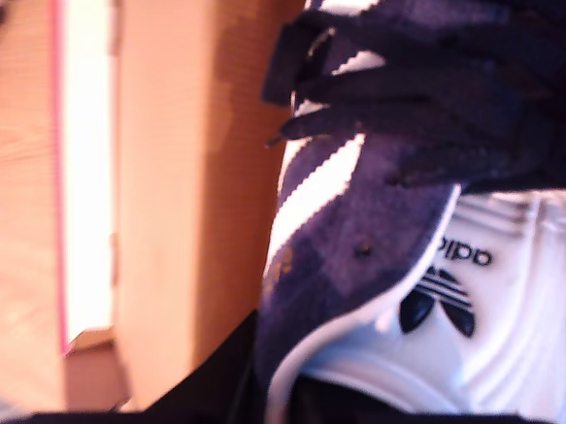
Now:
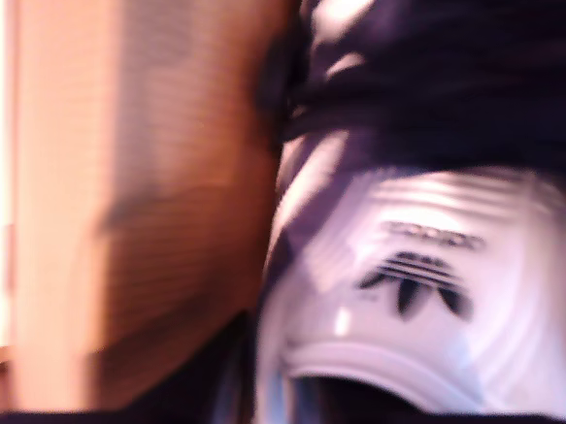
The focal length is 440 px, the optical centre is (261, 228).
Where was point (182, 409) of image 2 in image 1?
on the gripper
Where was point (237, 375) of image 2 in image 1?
on the gripper
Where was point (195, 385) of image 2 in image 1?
on the gripper
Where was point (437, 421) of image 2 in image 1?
on the gripper
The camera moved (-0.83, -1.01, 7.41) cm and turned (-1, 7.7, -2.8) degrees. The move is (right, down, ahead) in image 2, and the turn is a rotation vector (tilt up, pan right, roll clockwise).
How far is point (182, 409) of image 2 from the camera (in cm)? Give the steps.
Same point in image 1: it moves with the camera, so can't triangulate
Depth by eye ~ 7.8 cm
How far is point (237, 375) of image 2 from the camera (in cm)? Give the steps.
Same point in image 1: it moves with the camera, so can't triangulate
Depth by eye ~ 10.5 cm
